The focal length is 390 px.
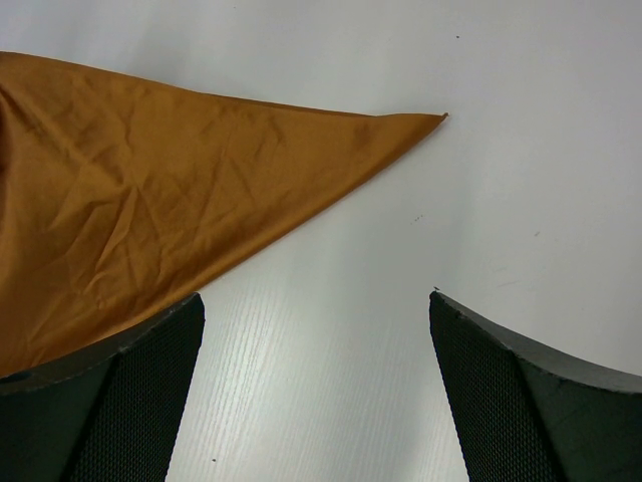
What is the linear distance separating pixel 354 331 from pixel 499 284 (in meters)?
0.14

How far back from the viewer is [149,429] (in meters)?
0.10

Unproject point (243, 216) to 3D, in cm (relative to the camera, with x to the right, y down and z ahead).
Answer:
(-7.9, -2.7, 41.1)

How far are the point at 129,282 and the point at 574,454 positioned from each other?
432mm

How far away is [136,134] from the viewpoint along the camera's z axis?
1.514 ft

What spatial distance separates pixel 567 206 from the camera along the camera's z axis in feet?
1.15

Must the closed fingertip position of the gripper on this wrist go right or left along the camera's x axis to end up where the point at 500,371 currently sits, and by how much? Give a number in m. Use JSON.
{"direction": "right", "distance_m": 0.045}

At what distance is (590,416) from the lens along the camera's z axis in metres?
0.06

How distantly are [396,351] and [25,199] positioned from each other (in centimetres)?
46.0

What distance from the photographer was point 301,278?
1.262ft

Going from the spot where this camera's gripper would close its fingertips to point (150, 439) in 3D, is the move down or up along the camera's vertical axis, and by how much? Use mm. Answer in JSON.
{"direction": "down", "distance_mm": 31}

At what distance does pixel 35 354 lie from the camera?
42.2 cm

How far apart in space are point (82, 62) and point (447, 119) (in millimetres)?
465

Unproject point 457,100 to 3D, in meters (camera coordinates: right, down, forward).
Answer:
(0.140, -0.142, 0.393)

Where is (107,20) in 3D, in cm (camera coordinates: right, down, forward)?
(-28.0, -29.3, 51.3)

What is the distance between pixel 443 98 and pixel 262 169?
7.89 inches

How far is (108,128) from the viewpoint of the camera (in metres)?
0.47

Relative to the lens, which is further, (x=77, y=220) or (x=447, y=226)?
(x=77, y=220)

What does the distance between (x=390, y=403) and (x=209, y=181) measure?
0.951ft

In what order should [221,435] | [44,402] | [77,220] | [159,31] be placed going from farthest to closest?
1. [159,31]
2. [77,220]
3. [221,435]
4. [44,402]

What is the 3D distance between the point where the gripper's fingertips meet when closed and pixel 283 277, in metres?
0.24

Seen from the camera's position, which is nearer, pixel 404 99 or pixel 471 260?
pixel 471 260

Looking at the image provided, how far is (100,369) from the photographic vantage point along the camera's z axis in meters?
0.08

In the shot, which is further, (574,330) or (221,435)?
(221,435)

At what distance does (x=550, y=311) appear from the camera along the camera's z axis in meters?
0.34

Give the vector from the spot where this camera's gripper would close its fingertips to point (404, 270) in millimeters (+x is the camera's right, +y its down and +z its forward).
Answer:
(82, 6, 218)

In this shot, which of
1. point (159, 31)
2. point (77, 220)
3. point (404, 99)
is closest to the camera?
point (404, 99)
